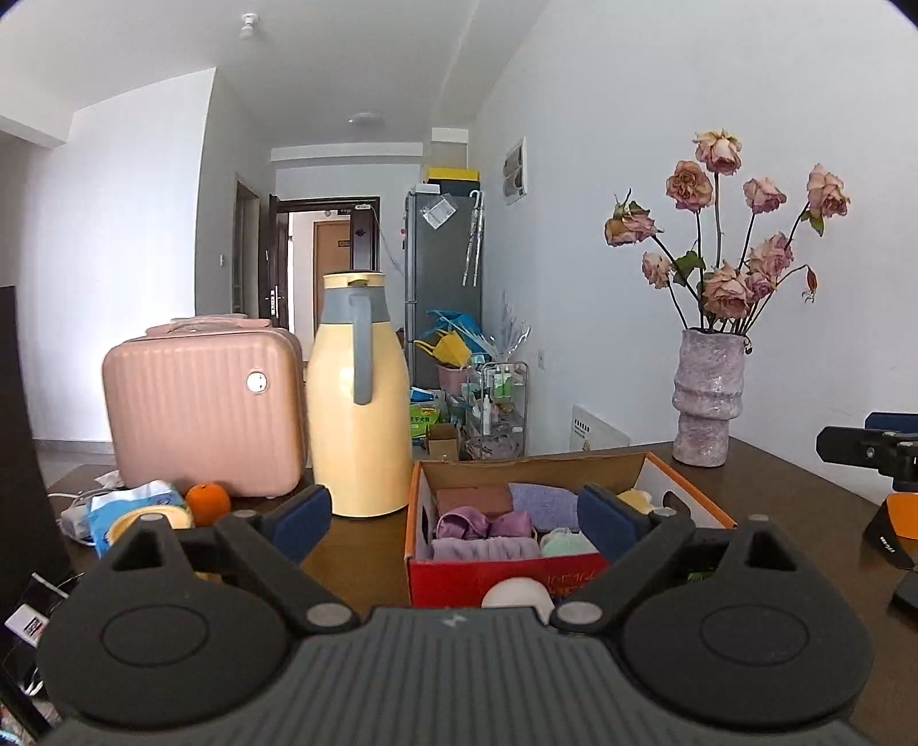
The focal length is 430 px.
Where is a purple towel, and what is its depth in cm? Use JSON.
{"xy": [502, 547], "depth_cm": 37.6}
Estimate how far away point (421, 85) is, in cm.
275.5
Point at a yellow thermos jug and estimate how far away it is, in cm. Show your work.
Position in the image: (358, 415)
Edge pixels: (353, 271), (362, 517)
Size in the image = sqrt((362 - 353)**2 + (517 - 271)**2) = 246 px
Real size ~ 31.0 cm
Depth = focal length * real size / size in the image = 430 * 31.0 / 246 = 54.2 cm
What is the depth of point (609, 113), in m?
1.236
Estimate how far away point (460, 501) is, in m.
0.525
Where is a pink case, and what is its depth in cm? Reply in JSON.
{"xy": [205, 397], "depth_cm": 50.2}
